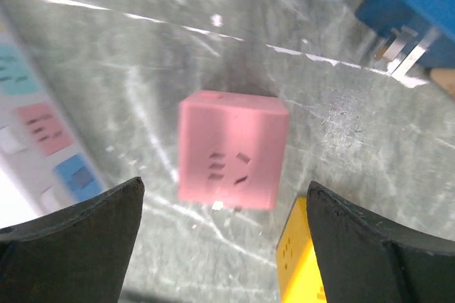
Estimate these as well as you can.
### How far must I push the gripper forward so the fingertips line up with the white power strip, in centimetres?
0.9

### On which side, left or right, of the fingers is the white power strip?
left

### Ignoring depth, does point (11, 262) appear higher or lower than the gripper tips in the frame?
lower

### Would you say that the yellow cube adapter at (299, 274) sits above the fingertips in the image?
no

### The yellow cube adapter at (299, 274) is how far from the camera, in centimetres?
17.7

